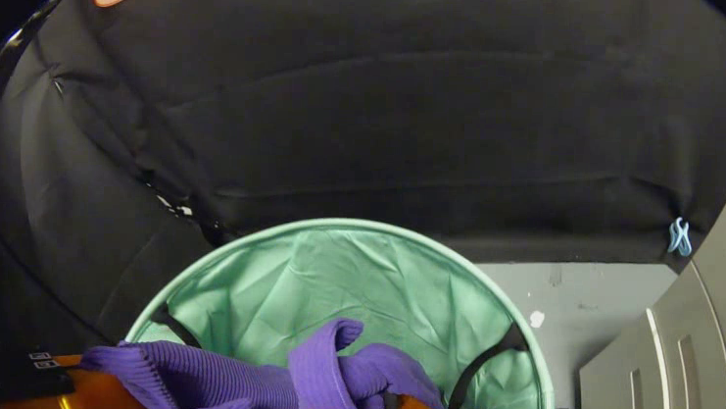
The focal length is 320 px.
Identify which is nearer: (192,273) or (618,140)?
(192,273)

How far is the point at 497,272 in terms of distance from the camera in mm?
955

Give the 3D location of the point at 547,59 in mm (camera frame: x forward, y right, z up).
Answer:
(501, 362, 364)

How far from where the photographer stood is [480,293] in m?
0.277

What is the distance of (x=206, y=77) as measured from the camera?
0.559 metres

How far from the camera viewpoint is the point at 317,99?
620mm

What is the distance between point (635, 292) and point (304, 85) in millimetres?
1175

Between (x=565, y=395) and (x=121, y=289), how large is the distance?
132.3cm

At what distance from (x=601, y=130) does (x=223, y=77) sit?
846 mm

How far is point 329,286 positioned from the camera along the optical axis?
406 millimetres

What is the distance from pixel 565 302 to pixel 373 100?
2.798 ft

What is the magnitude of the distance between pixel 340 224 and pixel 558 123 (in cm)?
58.4

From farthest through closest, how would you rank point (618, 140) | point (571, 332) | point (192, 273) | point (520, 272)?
point (520, 272)
point (571, 332)
point (618, 140)
point (192, 273)

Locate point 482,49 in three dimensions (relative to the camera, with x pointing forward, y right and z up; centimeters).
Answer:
(51.7, 22.3, 35.9)

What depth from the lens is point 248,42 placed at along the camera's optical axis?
509 mm

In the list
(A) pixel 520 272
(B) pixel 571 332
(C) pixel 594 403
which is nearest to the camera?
(C) pixel 594 403

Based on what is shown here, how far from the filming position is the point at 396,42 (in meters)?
0.529

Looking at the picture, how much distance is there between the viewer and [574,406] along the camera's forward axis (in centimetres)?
50.1

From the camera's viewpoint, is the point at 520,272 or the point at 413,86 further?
the point at 520,272

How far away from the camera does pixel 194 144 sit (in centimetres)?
69.4

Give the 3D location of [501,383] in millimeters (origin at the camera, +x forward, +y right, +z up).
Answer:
(208, 120, -167)

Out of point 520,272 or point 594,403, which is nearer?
point 594,403

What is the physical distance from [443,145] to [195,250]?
2.644 feet
